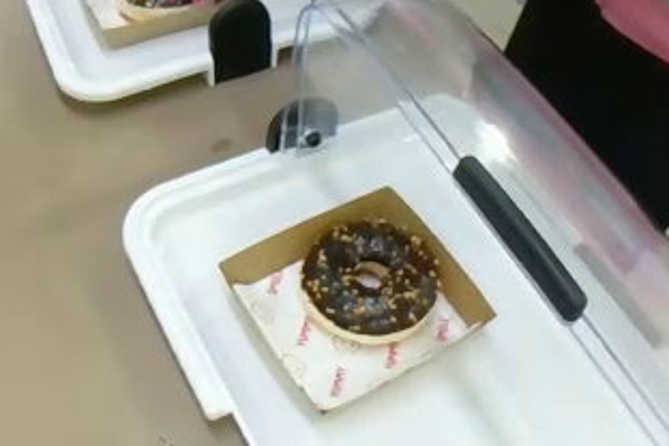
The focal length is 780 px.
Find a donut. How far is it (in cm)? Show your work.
Location: (372, 281)
Edge pixels: (303, 281), (438, 281)
Size in the image = 438 − 303 = 135 px
Actual size ≈ 9.1 cm
Distance = focal length × actual size / size in the image = 780 × 9.1 / 135 = 52.6 cm
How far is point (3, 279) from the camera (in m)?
0.514
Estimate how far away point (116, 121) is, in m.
0.609
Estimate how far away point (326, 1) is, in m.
0.452
